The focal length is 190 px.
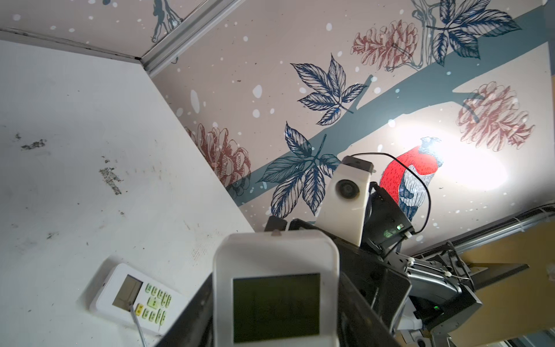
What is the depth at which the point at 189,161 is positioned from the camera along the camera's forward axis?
0.528m

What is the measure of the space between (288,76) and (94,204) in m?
0.516

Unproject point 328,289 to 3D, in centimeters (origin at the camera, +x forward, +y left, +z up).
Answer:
(7.7, -2.1, -4.5)

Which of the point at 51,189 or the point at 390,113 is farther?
the point at 390,113

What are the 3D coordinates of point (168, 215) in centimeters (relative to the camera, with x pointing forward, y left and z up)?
(38.7, 21.4, -8.5)

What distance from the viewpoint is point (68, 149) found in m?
0.282

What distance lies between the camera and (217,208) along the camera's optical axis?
54.5 cm

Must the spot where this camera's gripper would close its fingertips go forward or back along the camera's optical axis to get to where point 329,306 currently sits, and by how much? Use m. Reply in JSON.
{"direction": "back", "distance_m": 0.018}

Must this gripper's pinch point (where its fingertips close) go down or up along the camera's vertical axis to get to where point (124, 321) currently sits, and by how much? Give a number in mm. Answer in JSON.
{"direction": "down", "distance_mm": 125}

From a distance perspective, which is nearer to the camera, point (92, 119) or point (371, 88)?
point (92, 119)

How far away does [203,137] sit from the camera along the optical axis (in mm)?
659

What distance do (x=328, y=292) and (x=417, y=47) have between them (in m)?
0.674

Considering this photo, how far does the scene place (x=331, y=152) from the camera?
639mm

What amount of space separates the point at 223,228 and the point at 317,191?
13.38 inches

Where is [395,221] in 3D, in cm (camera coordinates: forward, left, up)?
(24.2, -14.8, -6.1)

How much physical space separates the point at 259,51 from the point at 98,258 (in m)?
0.557

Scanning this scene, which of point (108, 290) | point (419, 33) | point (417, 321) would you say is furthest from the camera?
point (419, 33)

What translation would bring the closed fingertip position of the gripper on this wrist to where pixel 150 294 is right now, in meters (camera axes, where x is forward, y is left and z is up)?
(0.183, 0.179, -0.115)

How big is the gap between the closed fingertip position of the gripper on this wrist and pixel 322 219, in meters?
0.121

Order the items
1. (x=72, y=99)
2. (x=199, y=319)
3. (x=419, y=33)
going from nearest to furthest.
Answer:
(x=199, y=319) < (x=72, y=99) < (x=419, y=33)

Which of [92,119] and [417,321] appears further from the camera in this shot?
[417,321]

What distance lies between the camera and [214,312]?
70mm

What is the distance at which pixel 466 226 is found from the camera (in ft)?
2.323

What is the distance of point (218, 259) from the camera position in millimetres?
78

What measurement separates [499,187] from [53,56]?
1181mm

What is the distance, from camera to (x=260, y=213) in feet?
2.436

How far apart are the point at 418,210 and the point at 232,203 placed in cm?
65.1
